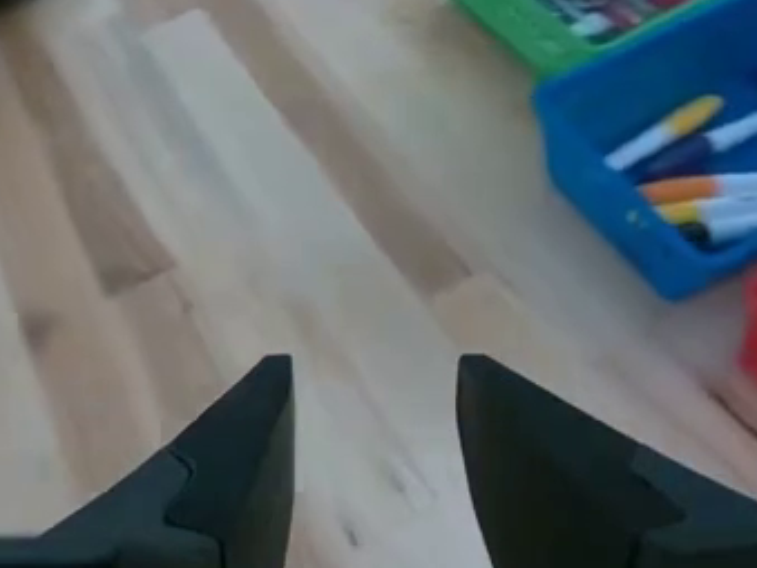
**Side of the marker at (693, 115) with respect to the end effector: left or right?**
Right

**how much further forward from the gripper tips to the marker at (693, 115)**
About 273 millimeters

